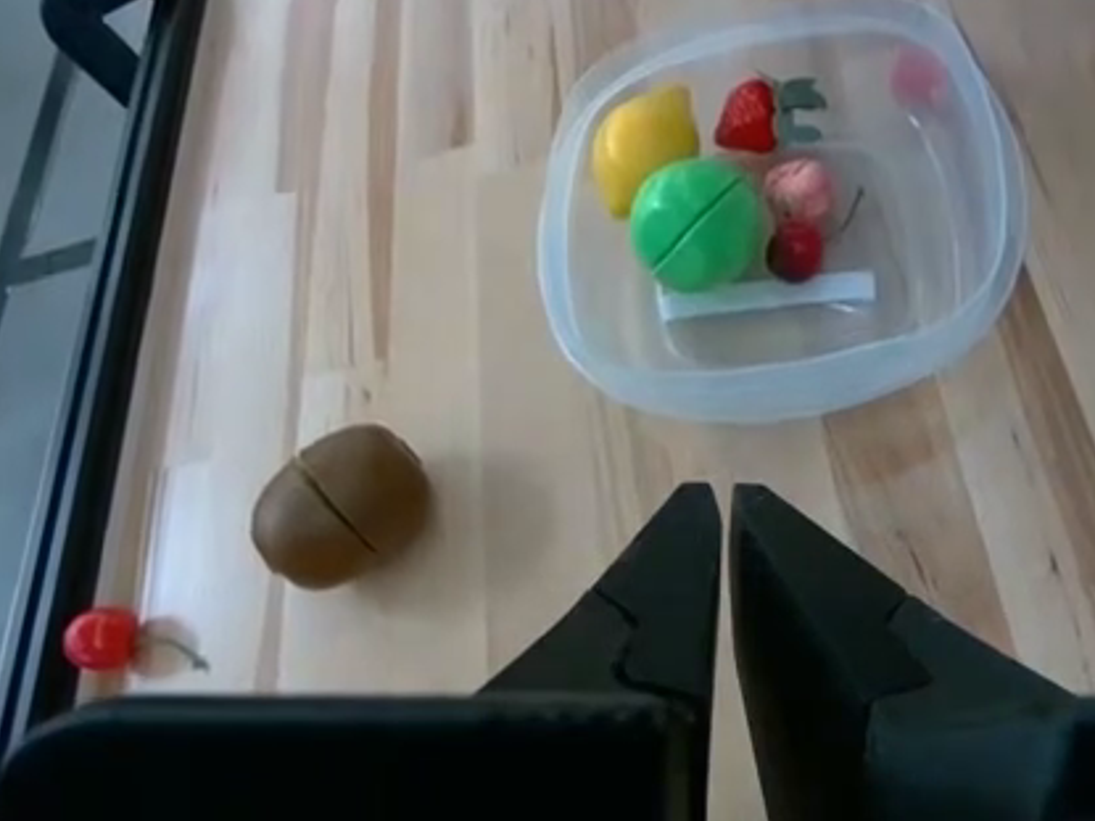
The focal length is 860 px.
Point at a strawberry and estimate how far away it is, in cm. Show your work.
Location: (748, 114)
Endpoints: (769, 77), (769, 151)
Span in the image = 151 - 77 = 74 px
Real span ≈ 3.0 cm
Depth = focal length * real span / span in the image = 860 * 3.0 / 74 = 34.9 cm
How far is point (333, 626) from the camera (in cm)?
32.8
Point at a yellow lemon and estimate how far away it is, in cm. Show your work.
Location: (639, 146)
Endpoints: (595, 183), (689, 102)
Span in the image = sqrt((689 - 595)^2 + (183 - 102)^2) = 124 px
Real span ≈ 5.1 cm
Depth = focal length * real span / span in the image = 860 * 5.1 / 124 = 35.4 cm
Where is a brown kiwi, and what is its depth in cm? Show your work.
Location: (339, 502)
Endpoints: (256, 548), (421, 466)
Span in the image = sqrt((421 - 256)^2 + (548 - 466)^2) = 184 px
Real span ≈ 6.4 cm
Depth = focal length * real span / span in the image = 860 * 6.4 / 184 = 29.9 cm
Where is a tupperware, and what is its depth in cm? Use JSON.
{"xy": [784, 199], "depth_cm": 32.1}
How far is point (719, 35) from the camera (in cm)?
37.5
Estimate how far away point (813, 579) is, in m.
0.077
